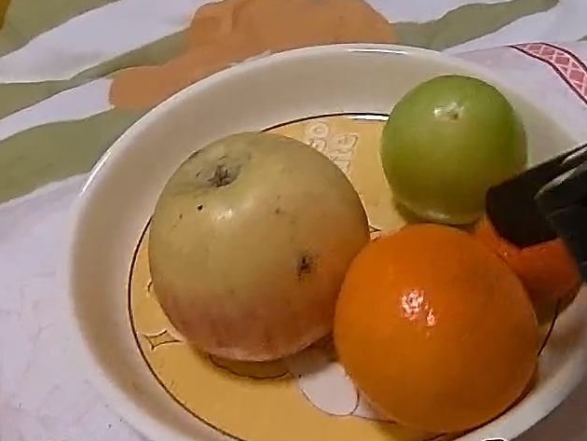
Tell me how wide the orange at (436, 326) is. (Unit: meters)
About 0.060 m
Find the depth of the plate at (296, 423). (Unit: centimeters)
About 22.1 cm
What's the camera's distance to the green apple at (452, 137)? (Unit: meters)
About 0.227 m
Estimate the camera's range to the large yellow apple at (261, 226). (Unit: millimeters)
About 196 mm
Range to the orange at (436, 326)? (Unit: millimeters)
About 179 mm
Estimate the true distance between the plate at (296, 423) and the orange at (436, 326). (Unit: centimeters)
About 6.4 cm
